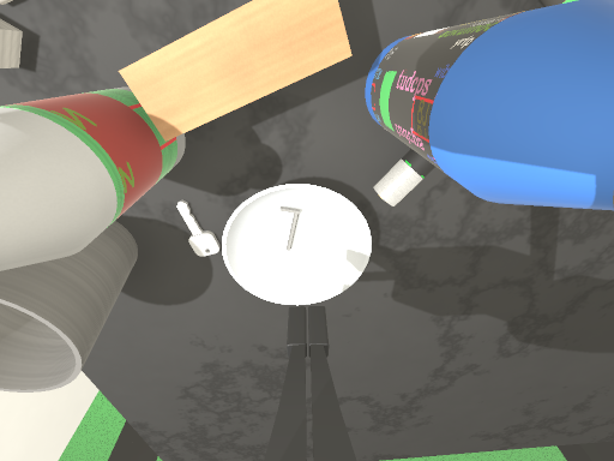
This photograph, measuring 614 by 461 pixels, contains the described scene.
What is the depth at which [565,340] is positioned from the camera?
328mm

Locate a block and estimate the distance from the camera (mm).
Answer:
(236,61), 118 mm

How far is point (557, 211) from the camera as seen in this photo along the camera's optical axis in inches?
8.99

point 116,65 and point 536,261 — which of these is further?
point 536,261

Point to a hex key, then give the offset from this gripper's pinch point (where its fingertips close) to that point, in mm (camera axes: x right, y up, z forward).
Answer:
[293, 225], offset (-11, 50, 61)

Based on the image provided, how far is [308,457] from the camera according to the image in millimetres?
482

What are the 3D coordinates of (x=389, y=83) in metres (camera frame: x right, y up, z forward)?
(0.040, 0.071, 0.130)

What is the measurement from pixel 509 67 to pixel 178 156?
6.86 inches

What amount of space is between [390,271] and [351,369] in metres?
0.160

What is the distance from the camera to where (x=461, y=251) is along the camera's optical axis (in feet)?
0.808

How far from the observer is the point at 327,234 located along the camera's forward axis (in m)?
0.225

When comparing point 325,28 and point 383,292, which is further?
point 383,292

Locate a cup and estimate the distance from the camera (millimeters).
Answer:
[64, 306], 145 millimeters

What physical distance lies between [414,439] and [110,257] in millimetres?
541

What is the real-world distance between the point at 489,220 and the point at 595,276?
0.152m

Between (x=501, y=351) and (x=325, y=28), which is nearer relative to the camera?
(x=325, y=28)

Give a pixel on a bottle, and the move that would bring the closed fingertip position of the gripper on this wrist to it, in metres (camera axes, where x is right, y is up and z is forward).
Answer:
[509, 103], offset (0.048, 0.076, -0.087)

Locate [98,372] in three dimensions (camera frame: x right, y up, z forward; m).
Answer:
(-0.245, -0.168, 0.318)

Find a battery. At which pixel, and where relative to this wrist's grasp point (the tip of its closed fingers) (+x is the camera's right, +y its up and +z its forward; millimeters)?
(403, 178), offset (66, 82, 33)

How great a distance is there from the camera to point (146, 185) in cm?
14.0

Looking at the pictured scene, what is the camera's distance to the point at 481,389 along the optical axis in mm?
382

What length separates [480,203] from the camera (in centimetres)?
22.1

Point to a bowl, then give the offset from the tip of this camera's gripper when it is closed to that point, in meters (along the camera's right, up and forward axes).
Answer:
[313, 251], offset (0.006, 0.028, 0.082)
